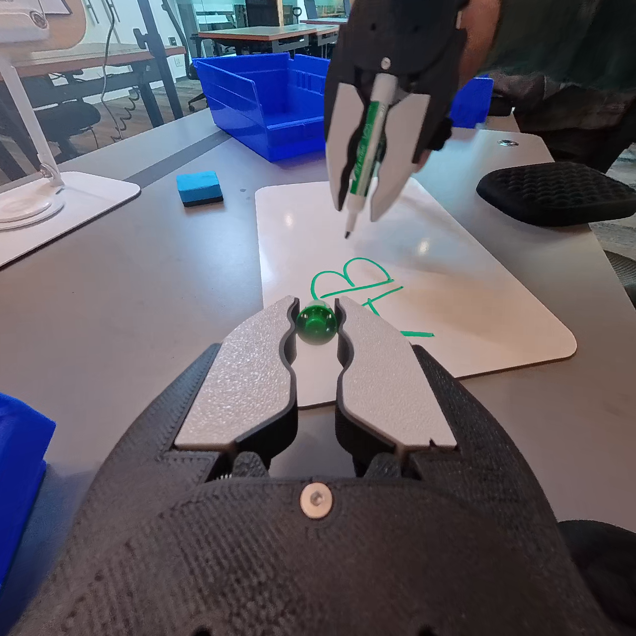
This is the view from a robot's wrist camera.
### What's the camera's distance to the spot at (155,500)?
Options: 0.032 meters | 0.053 meters
0.053 meters

### Measure how far the spot at (205,359) and the spot at (181,476) are from each other.
Options: 0.038 meters | 0.026 meters | 0.055 meters
0.038 meters

### For the spot at (64,386) and the spot at (205,359), whose distance to the camera is larger?
Options: the spot at (205,359) | the spot at (64,386)
the spot at (64,386)

